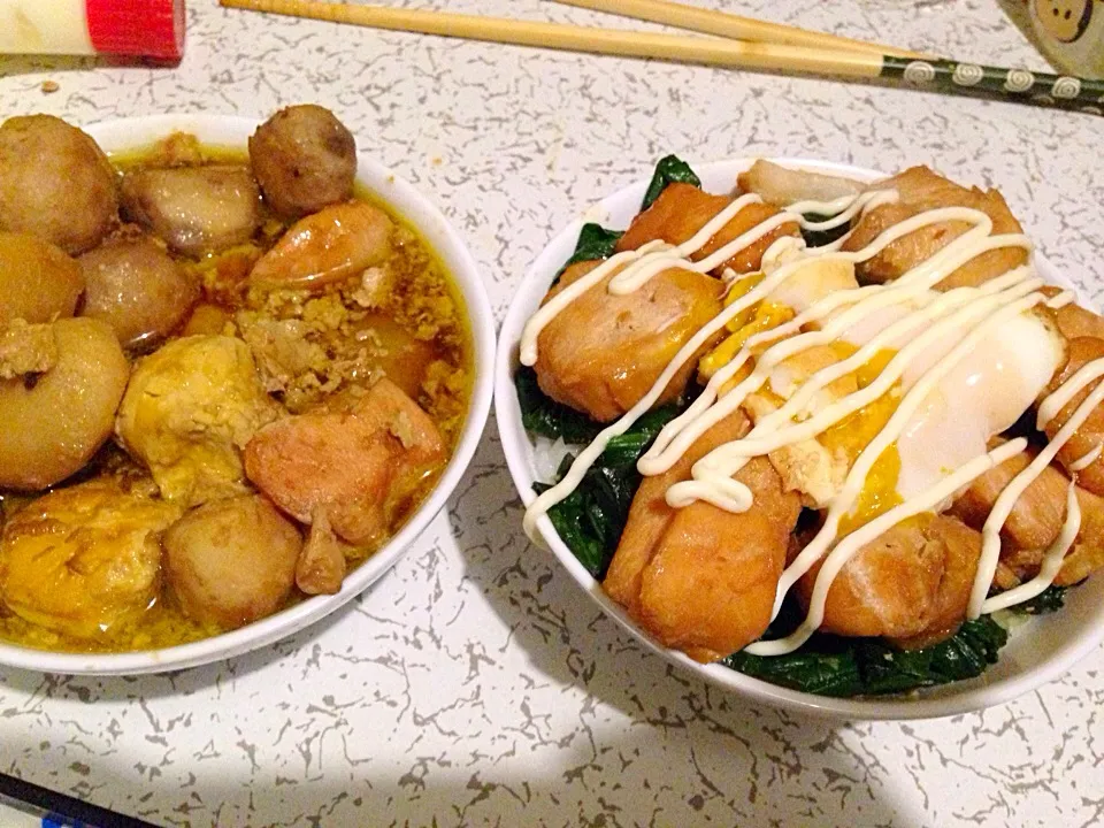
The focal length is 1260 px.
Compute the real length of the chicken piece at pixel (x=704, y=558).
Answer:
Tip to tip, the chicken piece at pixel (x=704, y=558) measures about 4.9cm.
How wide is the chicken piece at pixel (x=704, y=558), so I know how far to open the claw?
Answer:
The span of the chicken piece at pixel (x=704, y=558) from edge to edge is 3.4cm.
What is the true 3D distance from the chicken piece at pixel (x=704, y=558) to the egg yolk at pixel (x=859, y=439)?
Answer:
As the crow flies, the chicken piece at pixel (x=704, y=558) to the egg yolk at pixel (x=859, y=439) is 4.4cm.
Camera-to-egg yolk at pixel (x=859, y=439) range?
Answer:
From the lens, the egg yolk at pixel (x=859, y=439) is about 27.2cm away.
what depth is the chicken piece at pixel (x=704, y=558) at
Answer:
From the viewpoint of this photo, the chicken piece at pixel (x=704, y=558) is 25.9cm away.
